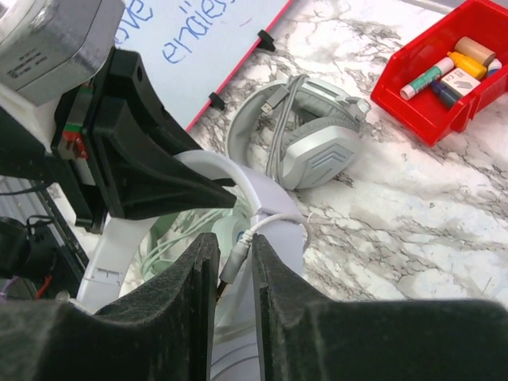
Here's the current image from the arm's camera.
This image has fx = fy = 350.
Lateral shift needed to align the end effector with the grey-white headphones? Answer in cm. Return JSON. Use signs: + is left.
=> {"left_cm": -9.3}
